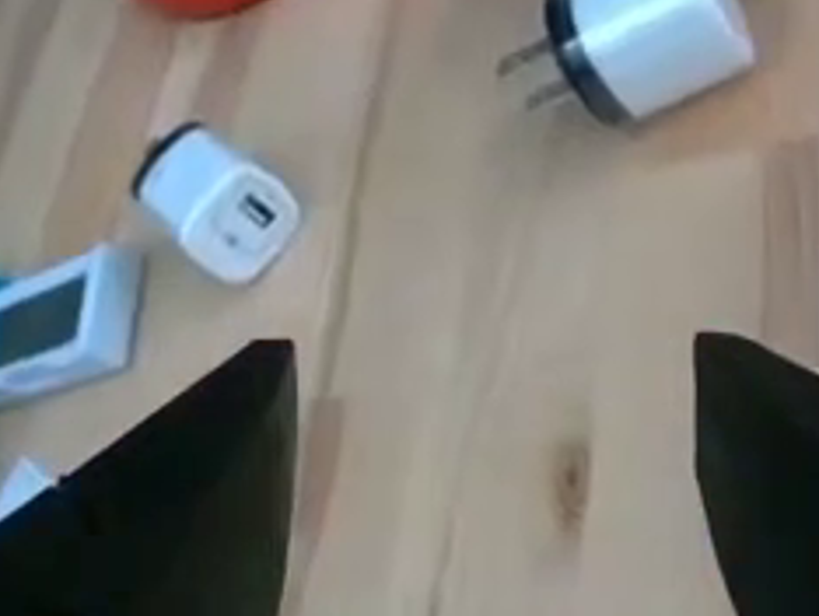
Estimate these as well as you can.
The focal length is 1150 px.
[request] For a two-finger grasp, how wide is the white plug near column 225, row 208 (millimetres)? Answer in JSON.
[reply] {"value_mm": 28}
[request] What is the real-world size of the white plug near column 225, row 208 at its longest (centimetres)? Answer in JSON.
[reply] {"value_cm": 4.4}
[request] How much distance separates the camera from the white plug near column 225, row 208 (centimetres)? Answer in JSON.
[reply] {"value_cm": 28.9}
